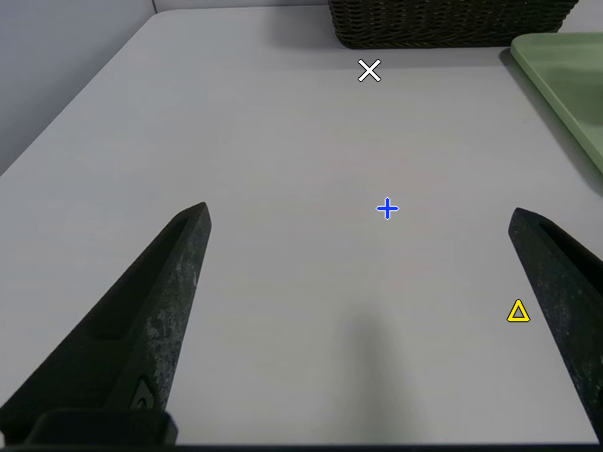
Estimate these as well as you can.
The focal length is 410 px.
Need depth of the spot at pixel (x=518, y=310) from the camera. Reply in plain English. Measured from the camera, the spot at pixel (x=518, y=310) is 19.2 centimetres away.
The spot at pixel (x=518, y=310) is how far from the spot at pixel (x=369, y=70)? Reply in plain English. From the spot at pixel (x=369, y=70) to the spot at pixel (x=518, y=310) it is 28.6 centimetres.
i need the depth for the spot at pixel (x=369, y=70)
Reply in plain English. From where the picture was taken, the spot at pixel (x=369, y=70) is about 39.7 centimetres away.
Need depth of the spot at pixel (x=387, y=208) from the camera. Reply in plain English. The spot at pixel (x=387, y=208) is at a depth of 25.2 centimetres.
